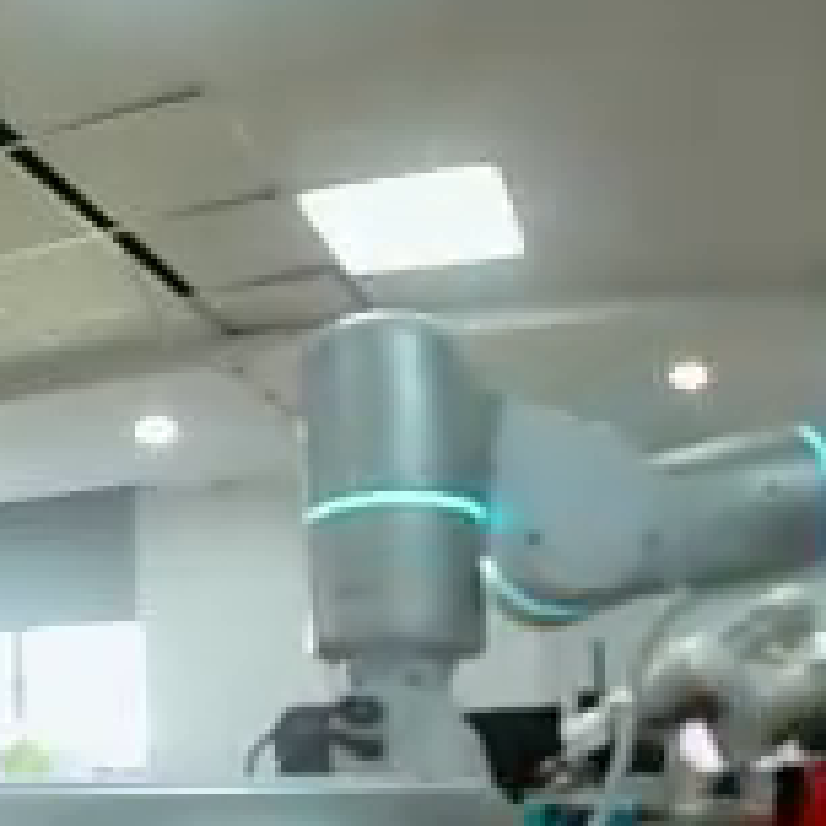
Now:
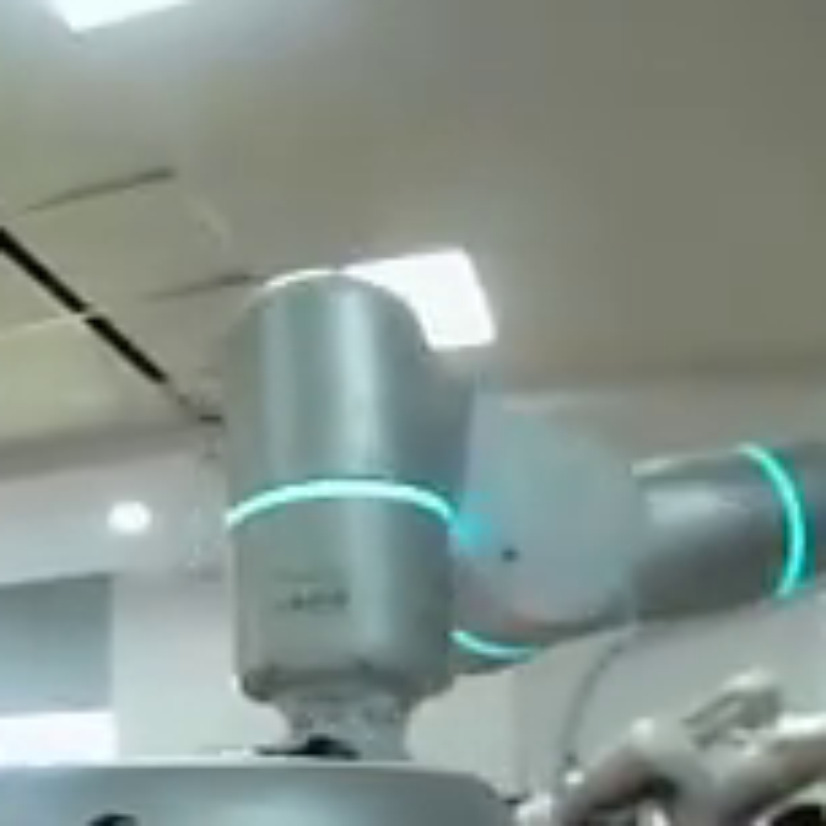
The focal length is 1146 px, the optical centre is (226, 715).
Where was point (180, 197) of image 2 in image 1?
[211, 114]
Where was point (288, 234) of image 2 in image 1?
[320, 154]
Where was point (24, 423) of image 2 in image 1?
[49, 339]
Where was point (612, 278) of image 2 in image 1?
[641, 192]
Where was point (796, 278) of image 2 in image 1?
[824, 194]
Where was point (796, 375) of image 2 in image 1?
[822, 289]
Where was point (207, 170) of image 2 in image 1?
[237, 88]
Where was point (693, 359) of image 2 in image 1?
[720, 272]
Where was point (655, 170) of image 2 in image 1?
[686, 87]
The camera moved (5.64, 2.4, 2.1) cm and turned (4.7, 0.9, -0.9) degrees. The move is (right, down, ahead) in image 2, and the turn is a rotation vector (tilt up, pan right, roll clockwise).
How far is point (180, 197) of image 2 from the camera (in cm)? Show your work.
Match in image 1: (211, 114)
Lens distortion: too large to triangulate
Estimated depth: about 275.3 cm
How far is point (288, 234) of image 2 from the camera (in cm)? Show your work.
Match in image 1: (320, 154)
Lens distortion: too large to triangulate
Estimated depth: about 294.3 cm
